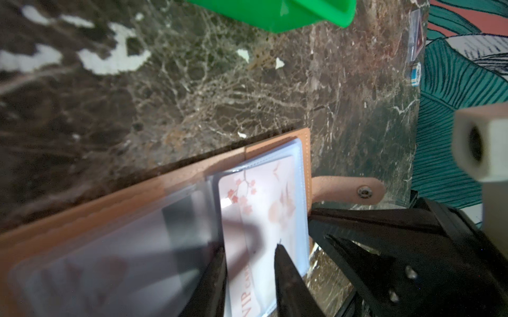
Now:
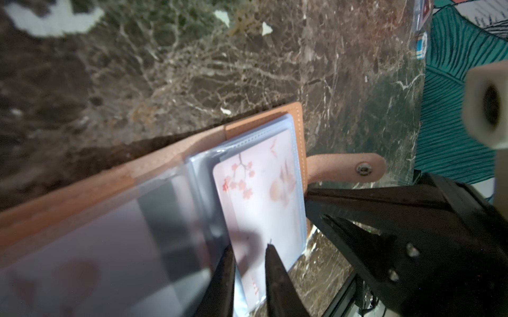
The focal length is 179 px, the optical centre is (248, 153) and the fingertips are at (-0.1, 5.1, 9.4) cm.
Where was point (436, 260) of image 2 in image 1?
[433, 283]
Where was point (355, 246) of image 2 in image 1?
[356, 266]
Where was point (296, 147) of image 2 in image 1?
[303, 168]
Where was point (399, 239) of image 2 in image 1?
[398, 261]
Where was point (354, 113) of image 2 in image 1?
[354, 136]
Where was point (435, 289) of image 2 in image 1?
[433, 311]
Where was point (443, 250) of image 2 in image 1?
[439, 272]
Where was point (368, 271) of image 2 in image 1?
[369, 291]
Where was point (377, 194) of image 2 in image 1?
[377, 216]
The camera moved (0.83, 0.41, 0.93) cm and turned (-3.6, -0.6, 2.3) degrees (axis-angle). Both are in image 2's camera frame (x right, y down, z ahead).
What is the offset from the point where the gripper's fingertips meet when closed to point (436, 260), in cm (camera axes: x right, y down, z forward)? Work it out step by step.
Match in image 1: (433, 283)
Lens distortion: small
Without the rotation = (433, 283) rotated by (3.6, 0.6, -2.3) degrees = (434, 261)
Parallax in x = 434 - 436 = -2 px, too small to triangulate
Depth ~ 9.0 cm
Right of the camera ~ 9.6 cm
Down from the camera ~ 5.1 cm
Offset = (right, down, depth) - fingertips = (9.6, 5.1, 9.0) - (-0.1, 5.1, 9.4) = (9.7, 0.0, -0.4) cm
Between the fingers? no
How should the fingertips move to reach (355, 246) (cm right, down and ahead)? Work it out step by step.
Match in image 1: (356, 266)
Lens distortion: small
Without the rotation = (356, 266) rotated by (3.6, 0.6, -2.3) degrees = (359, 247)
Parallax in x = 359 - 355 = 4 px, too small to triangulate
Depth ~ 12.5 cm
Right of the camera ~ 7.5 cm
Down from the camera ~ 6.1 cm
Offset = (right, down, depth) - fingertips = (7.5, 6.1, 12.5) - (-0.1, 5.1, 9.4) = (7.6, 1.0, 3.1) cm
Between the fingers? no
